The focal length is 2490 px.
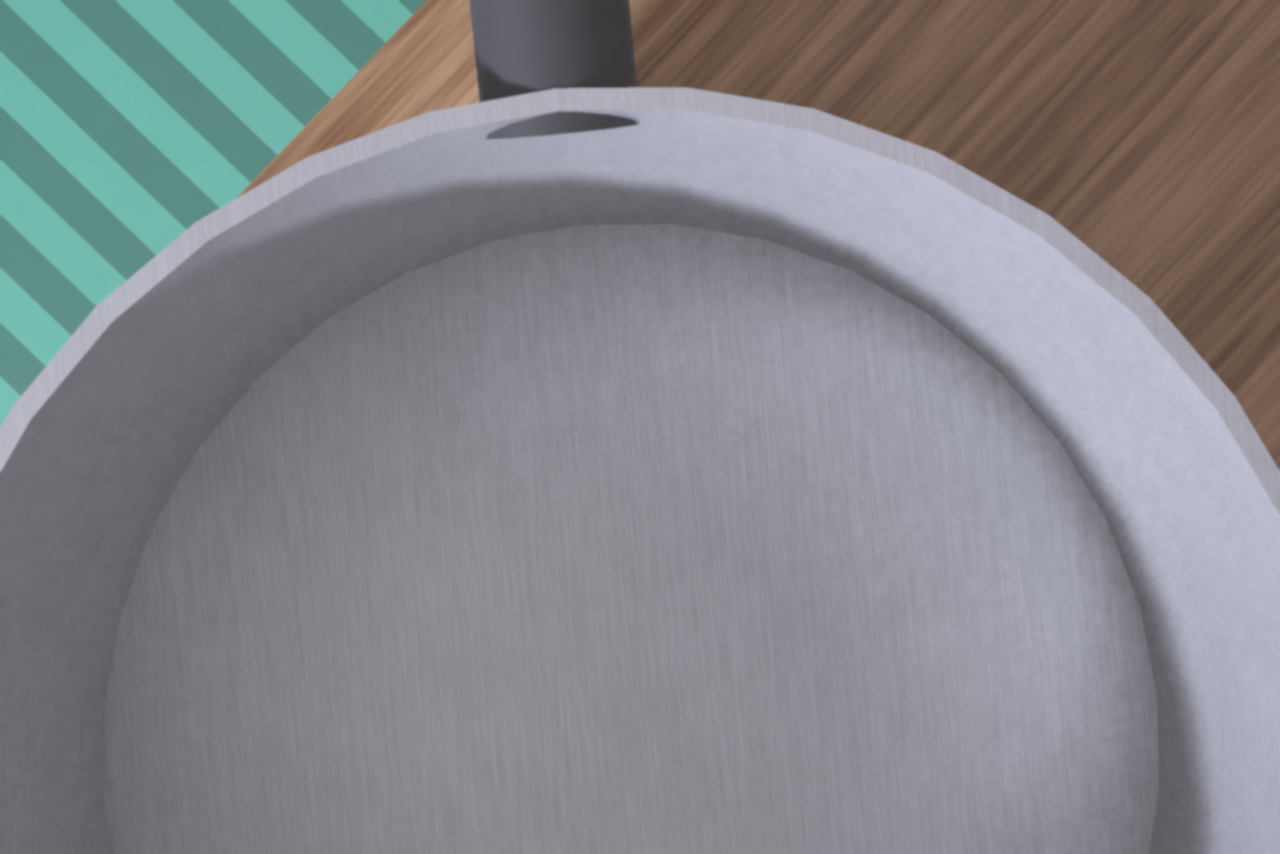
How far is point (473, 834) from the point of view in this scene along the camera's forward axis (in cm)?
44.3

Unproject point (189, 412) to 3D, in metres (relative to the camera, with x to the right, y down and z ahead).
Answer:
(-0.075, -0.002, 0.417)

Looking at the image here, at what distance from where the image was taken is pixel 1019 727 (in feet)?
1.45

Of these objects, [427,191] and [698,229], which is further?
[698,229]

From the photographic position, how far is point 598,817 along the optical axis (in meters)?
0.44

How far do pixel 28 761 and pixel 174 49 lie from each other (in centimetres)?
105.3

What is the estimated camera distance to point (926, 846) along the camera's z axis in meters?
0.44

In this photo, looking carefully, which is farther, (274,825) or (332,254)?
(274,825)

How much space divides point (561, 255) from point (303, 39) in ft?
3.24

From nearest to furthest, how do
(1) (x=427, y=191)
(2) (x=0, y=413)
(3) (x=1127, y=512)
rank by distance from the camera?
1. (1) (x=427, y=191)
2. (3) (x=1127, y=512)
3. (2) (x=0, y=413)

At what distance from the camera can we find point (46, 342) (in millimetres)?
1395

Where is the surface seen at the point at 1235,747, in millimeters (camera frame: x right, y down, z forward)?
(93, 50, 391)

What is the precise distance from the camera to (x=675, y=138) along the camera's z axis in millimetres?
357

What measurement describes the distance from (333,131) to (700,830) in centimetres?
14.2

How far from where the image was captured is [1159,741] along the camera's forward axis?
0.44 m

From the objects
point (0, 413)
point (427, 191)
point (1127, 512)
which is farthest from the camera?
point (0, 413)

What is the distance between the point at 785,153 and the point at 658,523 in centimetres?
10.6

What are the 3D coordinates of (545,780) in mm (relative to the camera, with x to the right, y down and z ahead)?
(-17, 63, 443)

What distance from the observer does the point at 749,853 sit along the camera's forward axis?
44.2 cm

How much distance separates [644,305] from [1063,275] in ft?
0.38

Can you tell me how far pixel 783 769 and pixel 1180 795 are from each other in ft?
0.23

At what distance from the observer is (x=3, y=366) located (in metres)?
1.39

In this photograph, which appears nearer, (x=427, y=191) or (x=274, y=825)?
(x=427, y=191)
